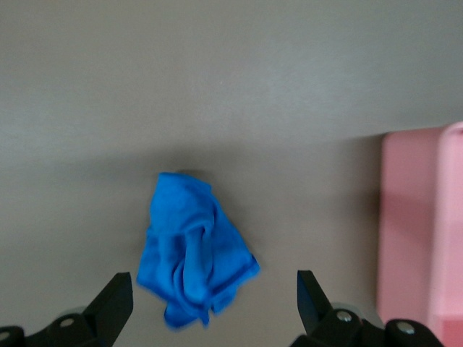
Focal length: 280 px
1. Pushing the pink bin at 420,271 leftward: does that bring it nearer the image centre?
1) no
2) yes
2) yes
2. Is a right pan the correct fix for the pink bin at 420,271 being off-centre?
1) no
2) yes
2) yes
